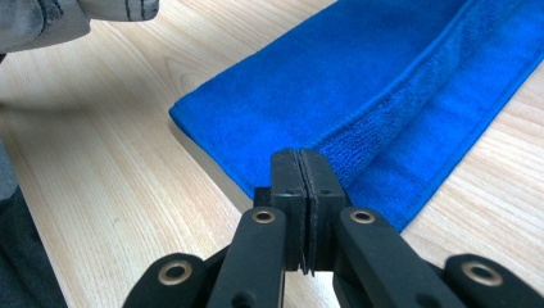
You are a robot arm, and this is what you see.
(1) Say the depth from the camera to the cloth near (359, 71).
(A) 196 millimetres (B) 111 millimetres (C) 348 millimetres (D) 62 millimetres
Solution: (A)
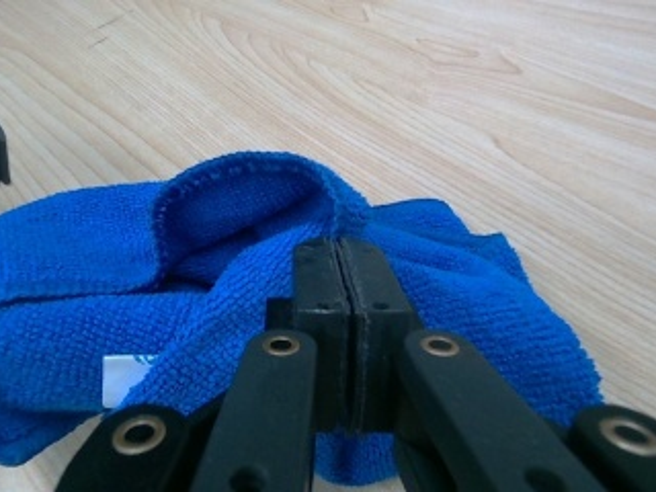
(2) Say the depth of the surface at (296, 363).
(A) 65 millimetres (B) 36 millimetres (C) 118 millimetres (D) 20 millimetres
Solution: (A)
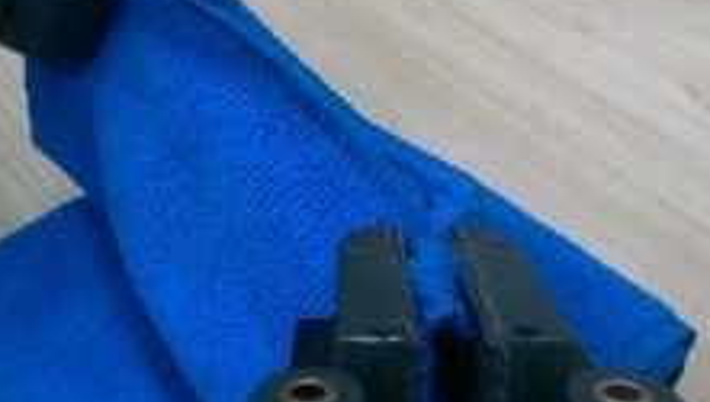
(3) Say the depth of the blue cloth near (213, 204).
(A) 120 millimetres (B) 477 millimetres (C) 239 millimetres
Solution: (A)
